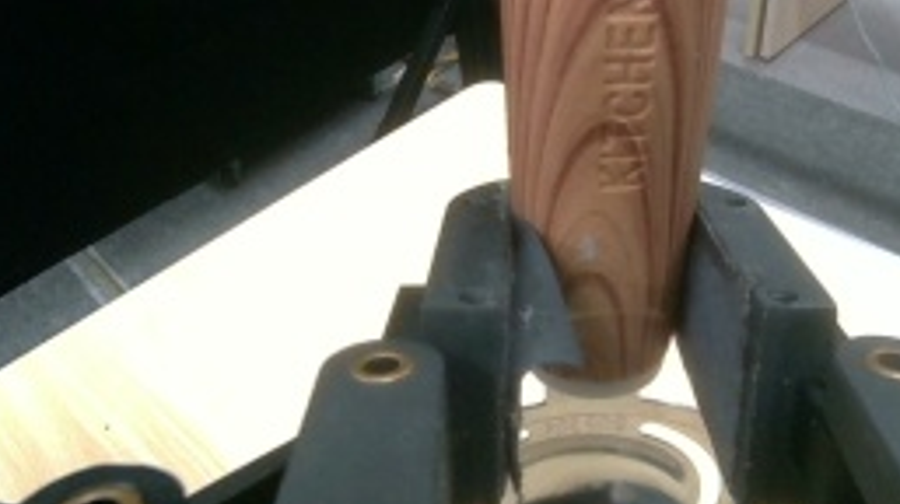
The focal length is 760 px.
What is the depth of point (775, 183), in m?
1.570
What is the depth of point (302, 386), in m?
0.445
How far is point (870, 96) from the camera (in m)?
1.763
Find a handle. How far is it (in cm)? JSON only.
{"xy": [625, 36], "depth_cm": 7.9}
